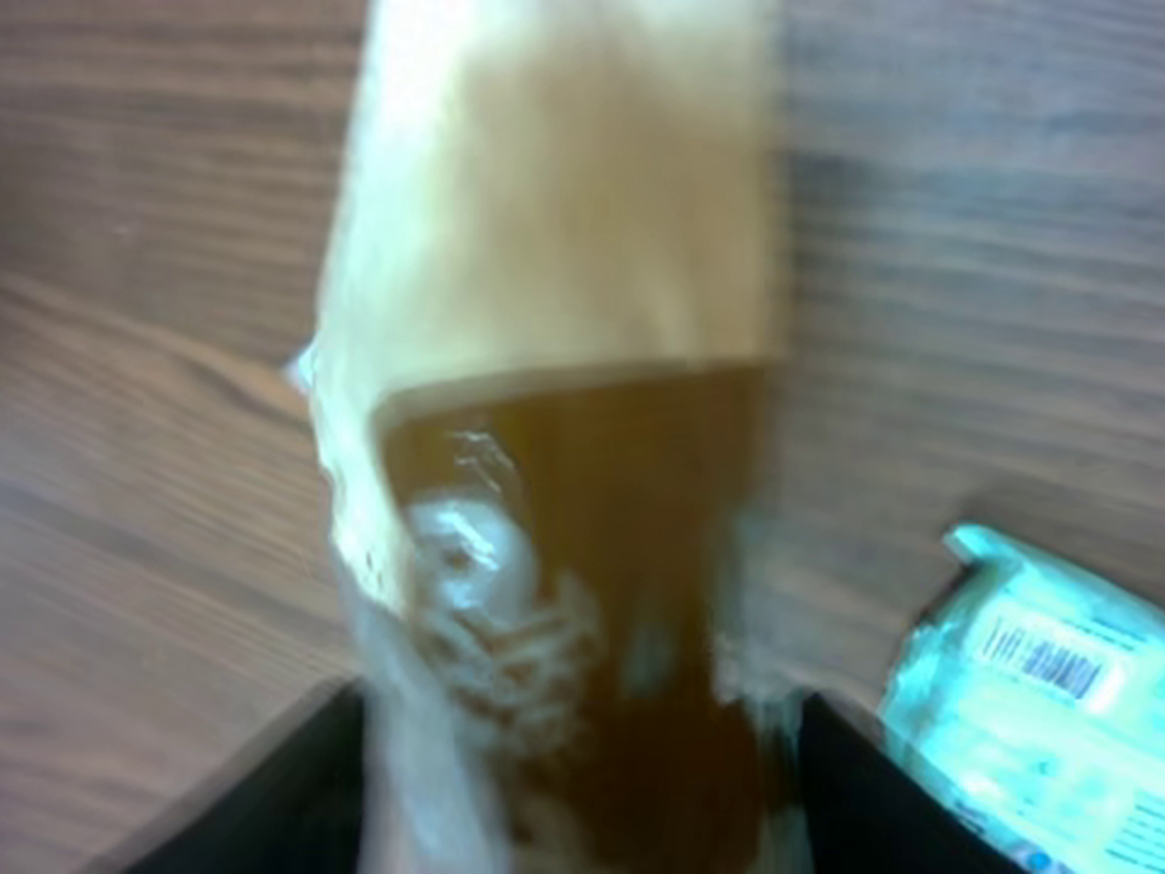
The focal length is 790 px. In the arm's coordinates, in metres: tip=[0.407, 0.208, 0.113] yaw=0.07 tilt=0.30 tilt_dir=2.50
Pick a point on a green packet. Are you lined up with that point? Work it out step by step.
Green packet: at (1129, 741)
Where the gripper would land: (708, 467)
Offset right in the image ≈ 0.096 m
Offset up in the image ≈ -0.047 m
Image right, in the arm's axes = (cos(yaw), sin(yaw)) = (cos(0.07), sin(0.07)) = (0.998, 0.070)
Image up, in the arm's axes = (-sin(yaw), cos(yaw)) = (-0.070, 0.998)
Move = offset right × image right + offset up × image up = 0.096 × (0.998, 0.070) + (-0.047) × (-0.070, 0.998) = (0.099, -0.040) m
Target = tip + move = (0.407, 0.208) + (0.099, -0.040) = (0.506, 0.168) m
Distance to move = √(0.099² + (-0.040)²) = 0.107 m
Lined up (within 0.02 m)? 0.107 ≥ 0.02, so no
